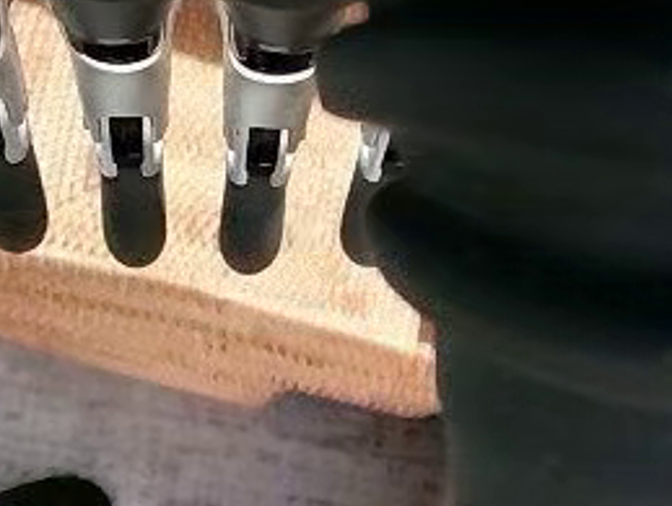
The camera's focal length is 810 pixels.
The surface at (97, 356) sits 56.4 centimeters from the camera.
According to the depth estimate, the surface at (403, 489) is 66.0 centimeters from the camera.
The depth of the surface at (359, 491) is 64.3 centimeters.
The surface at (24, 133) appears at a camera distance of 15.3 centimeters.
